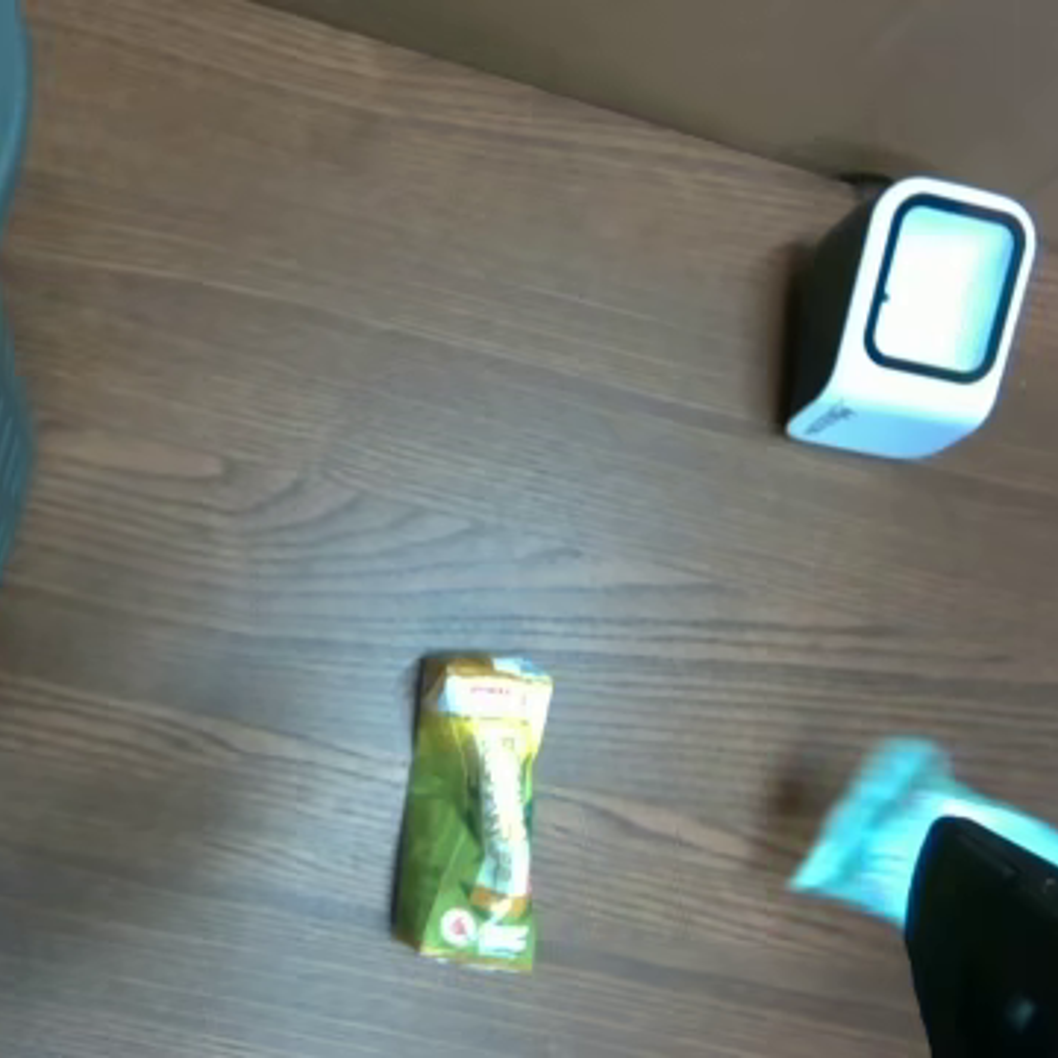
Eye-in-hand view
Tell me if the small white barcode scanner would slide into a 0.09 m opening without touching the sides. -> No
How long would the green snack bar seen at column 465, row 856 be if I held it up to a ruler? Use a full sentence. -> At full length, the green snack bar seen at column 465, row 856 measures close to 0.131 m.
